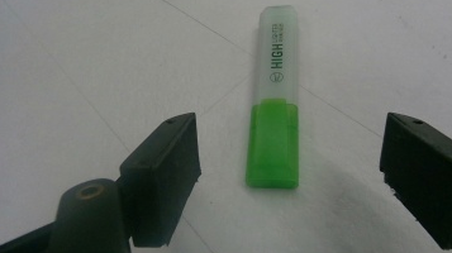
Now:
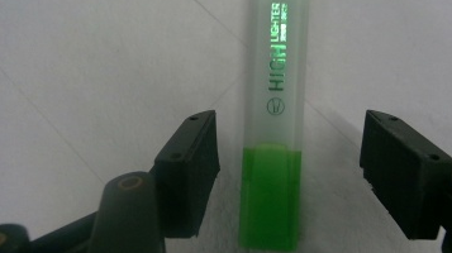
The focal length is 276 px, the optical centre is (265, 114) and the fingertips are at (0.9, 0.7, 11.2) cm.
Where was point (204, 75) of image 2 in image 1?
[223, 74]
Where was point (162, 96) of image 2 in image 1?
[190, 89]
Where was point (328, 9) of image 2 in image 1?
[312, 36]
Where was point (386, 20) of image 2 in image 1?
[353, 39]
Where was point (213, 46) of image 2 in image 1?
[230, 58]
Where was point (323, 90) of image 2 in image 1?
[313, 79]
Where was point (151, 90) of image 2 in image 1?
[182, 85]
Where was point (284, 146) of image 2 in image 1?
[283, 100]
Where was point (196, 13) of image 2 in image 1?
[220, 41]
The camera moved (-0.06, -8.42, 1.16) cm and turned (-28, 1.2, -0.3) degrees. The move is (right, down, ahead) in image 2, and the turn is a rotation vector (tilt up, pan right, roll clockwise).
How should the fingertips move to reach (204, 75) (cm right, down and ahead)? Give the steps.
Same point in image 1: (223, 74)
Lens distortion: small
Corrected for the turn = (223, 74) rotated by (28, -1.2, 0.3) degrees = (207, -89)
Disparity in y = -89 - 75 = -164 px
Pixels from centre = -89 - 114 = -203 px
Depth = (focal length × move down - pixels from centre × move ahead) / disparity = (276 × (-8.42) - (-203) × 1.16) / (-164) = (-2323.92 - (-235.48)) / (-164) = -2088.44 / (-164) = 12.7 cm
Right of the camera = (x - centre x) × depth / focal length = (204 - 265) × 12.7 / 276 = -2.8 cm
Down from the camera = (y - centre y) × depth / focal length = (75 - 114) × 12.7 / 276 = -1.8 cm
From the fingertips = (right, down, depth) - fingertips = (-2.8, -1.8, 12.7) - (0.9, 0.7, 11.2) = (-3.7, -2.5, 1.5) cm
Between the fingers? no
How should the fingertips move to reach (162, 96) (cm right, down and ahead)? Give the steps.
Same point in image 1: (190, 89)
Lens distortion: small
Corrected for the turn = (190, 89) rotated by (28, -1.2, 0.3) degrees = (169, -68)
Disparity in y = -68 - 96 = -164 px
Pixels from centre = -68 - 114 = -182 px
Depth = (focal length × move down - pixels from centre × move ahead) / disparity = (276 × (-8.42) - (-182) × 1.16) / (-164) = (-2323.92 - (-211.12)) / (-164) = -2112.8 / (-164) = 12.9 cm
Right of the camera = (x - centre x) × depth / focal length = (162 - 265) × 12.9 / 276 = -4.8 cm
Down from the camera = (y - centre y) × depth / focal length = (96 - 114) × 12.9 / 276 = -0.8 cm
From the fingertips = (right, down, depth) - fingertips = (-4.8, -0.8, 12.9) - (0.9, 0.7, 11.2) = (-5.7, -1.5, 1.7) cm
Between the fingers? no
